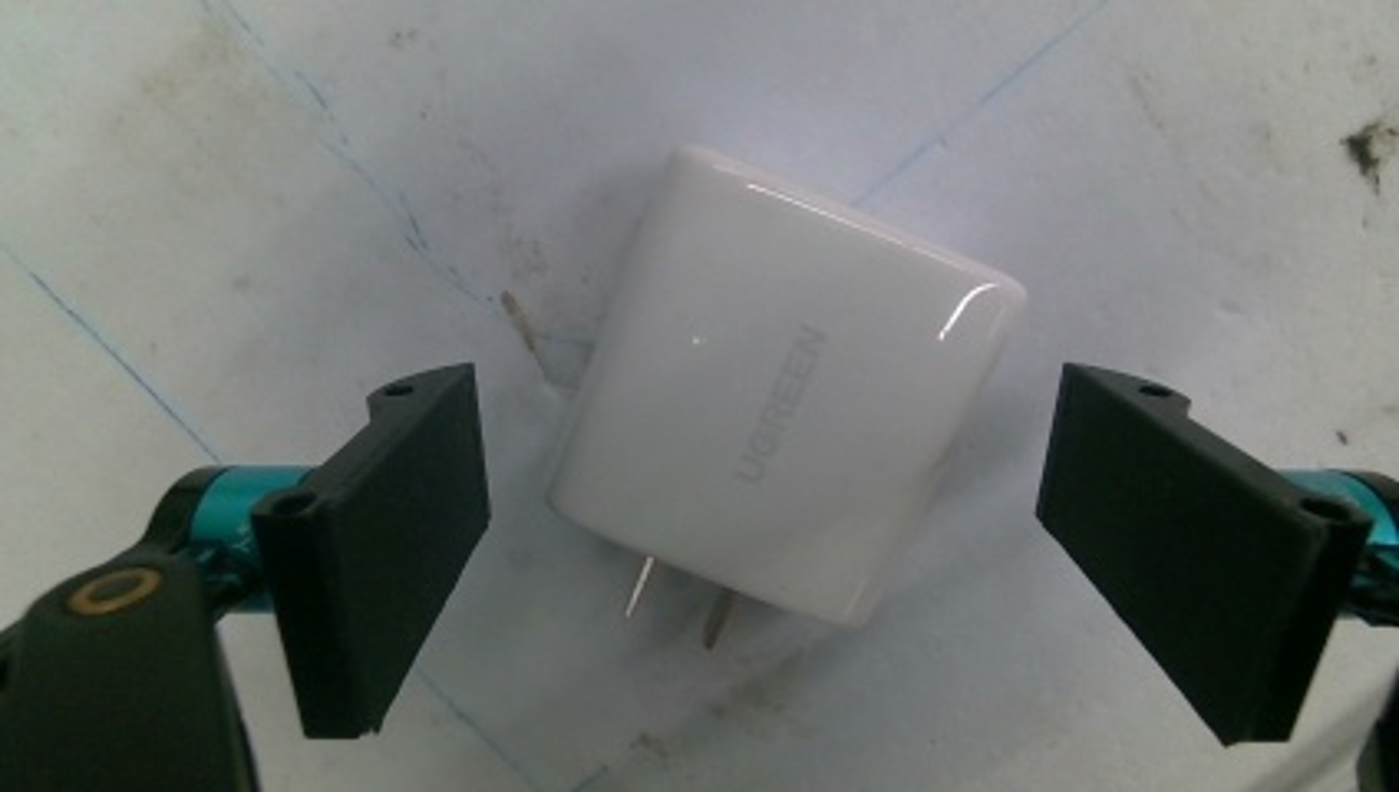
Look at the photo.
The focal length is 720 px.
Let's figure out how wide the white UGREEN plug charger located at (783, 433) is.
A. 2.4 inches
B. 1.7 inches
B
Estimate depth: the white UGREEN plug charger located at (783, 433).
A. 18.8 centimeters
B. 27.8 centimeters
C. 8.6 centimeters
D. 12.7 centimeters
C
